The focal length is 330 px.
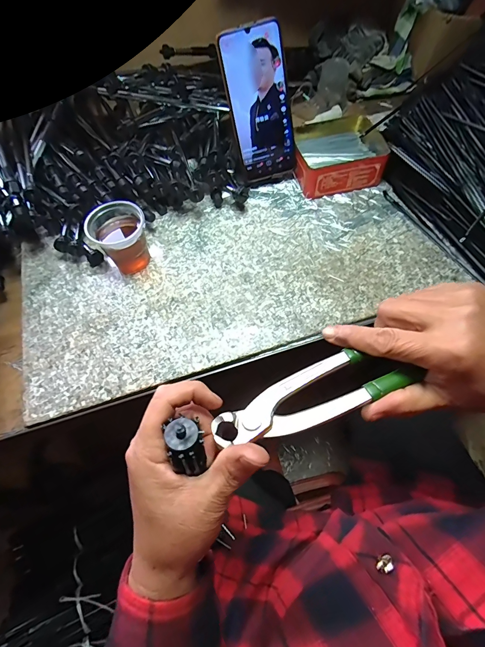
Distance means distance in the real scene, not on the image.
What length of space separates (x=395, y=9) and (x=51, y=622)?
147.0 centimetres

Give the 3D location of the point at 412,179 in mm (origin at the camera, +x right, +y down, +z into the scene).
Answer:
(234, -198, 447)

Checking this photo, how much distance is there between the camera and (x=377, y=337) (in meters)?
0.212

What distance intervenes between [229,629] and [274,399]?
0.996 ft

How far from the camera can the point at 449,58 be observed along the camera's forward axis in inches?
18.62

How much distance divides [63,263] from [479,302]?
1.506 feet

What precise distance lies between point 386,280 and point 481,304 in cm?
21.7

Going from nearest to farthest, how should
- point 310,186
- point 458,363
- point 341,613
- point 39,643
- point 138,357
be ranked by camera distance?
point 458,363 → point 341,613 → point 138,357 → point 310,186 → point 39,643

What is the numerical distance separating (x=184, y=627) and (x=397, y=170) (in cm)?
53.7

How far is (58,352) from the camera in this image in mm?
376

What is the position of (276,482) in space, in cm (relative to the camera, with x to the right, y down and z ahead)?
(8.0, 37.9, 78.1)

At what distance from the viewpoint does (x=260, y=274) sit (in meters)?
0.416

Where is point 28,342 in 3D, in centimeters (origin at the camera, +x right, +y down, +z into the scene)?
(-25.1, 2.2, 38.3)

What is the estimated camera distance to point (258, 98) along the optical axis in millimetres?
420

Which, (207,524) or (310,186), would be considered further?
(310,186)

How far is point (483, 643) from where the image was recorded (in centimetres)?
15.9

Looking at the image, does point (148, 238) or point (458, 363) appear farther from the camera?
point (148, 238)

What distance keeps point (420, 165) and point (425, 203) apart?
0.050m

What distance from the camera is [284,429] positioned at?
20.6cm

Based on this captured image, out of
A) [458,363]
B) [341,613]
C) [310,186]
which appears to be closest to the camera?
[458,363]

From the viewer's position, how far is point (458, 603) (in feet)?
0.629

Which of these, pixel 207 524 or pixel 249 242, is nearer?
pixel 207 524

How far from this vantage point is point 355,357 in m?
0.223
